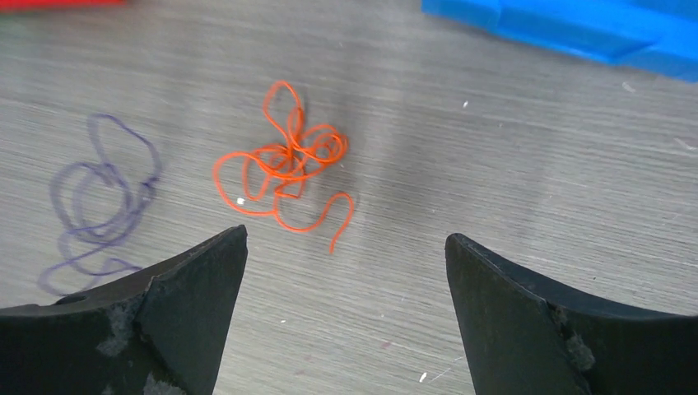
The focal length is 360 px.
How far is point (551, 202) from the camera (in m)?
0.230
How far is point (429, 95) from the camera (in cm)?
23.6
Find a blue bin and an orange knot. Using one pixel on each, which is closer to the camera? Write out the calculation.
Blue bin: at (635, 33), depth ≈ 16.5 cm
Orange knot: at (282, 160), depth ≈ 25.8 cm
Comparison: 16.5 < 25.8
Answer: blue bin
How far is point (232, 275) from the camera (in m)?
0.133
